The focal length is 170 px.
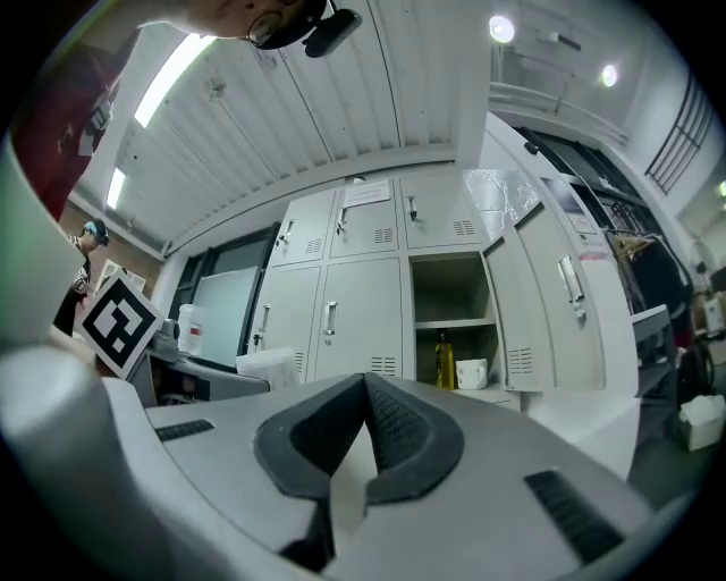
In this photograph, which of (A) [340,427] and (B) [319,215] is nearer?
(A) [340,427]

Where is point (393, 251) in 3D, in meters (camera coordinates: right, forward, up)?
(0.099, 0.579, 0.130)

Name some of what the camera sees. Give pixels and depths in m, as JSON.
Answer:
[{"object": "white cup", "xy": [473, 373], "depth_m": 0.423}, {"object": "dark yellow-labelled bottle", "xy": [445, 362], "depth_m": 0.487}]

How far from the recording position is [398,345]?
460 millimetres

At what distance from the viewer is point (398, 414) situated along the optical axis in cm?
7.1

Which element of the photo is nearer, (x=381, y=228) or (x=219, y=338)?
(x=381, y=228)

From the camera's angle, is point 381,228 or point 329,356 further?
point 381,228

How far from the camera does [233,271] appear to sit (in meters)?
2.058

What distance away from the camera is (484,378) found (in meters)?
0.401

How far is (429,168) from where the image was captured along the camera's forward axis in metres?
1.391

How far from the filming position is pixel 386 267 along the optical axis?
1.847ft

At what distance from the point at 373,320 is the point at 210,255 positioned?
3471 mm

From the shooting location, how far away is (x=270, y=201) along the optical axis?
177.9 centimetres

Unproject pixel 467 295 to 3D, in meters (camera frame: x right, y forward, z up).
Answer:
(0.514, 0.776, -0.032)

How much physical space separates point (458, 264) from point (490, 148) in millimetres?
1886

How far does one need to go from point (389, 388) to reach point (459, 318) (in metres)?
0.849

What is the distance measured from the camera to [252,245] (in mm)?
2232

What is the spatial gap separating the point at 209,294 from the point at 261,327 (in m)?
2.415
